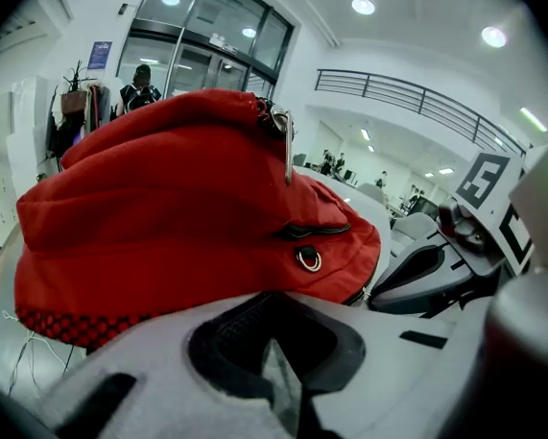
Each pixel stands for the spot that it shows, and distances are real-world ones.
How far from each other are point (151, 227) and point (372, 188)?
1724 millimetres

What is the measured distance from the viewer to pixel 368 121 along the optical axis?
10.588 ft

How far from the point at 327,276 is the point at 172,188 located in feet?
0.540

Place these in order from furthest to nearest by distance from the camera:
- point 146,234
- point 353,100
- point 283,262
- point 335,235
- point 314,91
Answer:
point 314,91
point 353,100
point 335,235
point 283,262
point 146,234

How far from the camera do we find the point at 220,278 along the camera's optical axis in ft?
0.345

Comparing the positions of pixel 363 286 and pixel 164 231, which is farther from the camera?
pixel 363 286

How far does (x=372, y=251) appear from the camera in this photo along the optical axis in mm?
198

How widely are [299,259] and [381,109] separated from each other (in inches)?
182.81

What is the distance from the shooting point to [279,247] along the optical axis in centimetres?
14.1

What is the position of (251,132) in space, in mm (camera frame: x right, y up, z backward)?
(-20, 79, -119)

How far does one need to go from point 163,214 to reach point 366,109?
469.2cm

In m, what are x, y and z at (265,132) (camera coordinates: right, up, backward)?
(-0.008, 0.080, -0.121)

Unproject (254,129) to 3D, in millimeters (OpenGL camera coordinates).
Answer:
(-17, 82, -118)

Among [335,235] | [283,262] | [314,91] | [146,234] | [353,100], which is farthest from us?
[314,91]

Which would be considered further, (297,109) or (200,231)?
(297,109)

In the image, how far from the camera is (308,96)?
3658mm

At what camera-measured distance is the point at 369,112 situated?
112.23 inches

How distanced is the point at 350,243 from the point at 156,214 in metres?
0.233

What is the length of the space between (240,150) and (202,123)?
0.144 feet

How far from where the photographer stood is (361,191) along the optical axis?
4.559 feet

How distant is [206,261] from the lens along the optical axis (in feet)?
0.348

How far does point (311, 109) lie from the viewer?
4.062 meters

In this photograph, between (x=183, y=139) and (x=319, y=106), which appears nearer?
(x=183, y=139)
